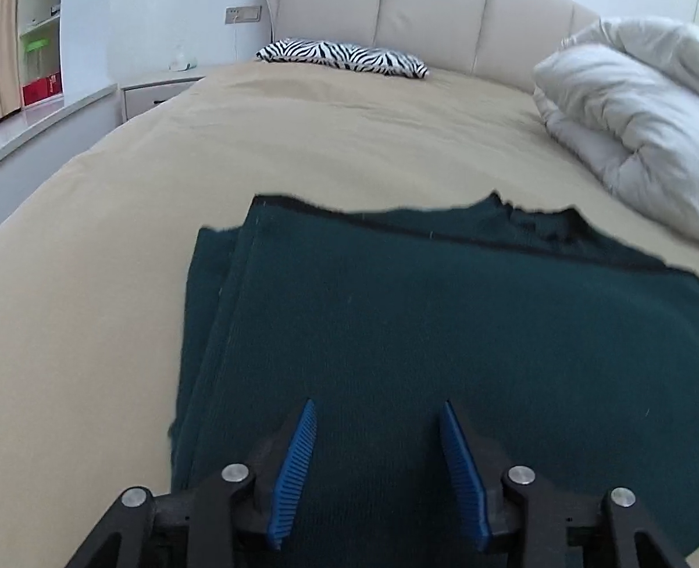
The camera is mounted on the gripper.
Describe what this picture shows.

A gripper with two blue-padded fingers is in front of a folded dark green garment on a beige bed, with a zebra-striped pillow and a bunched-up white quilt further back.

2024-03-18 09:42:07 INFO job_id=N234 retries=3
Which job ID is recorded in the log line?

The job ID recorded is N234.

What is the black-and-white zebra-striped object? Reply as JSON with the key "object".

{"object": "pillow"}

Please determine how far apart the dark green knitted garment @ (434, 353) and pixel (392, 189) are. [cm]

19.8

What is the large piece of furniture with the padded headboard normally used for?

Sleeping on

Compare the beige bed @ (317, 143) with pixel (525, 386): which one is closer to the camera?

pixel (525, 386)

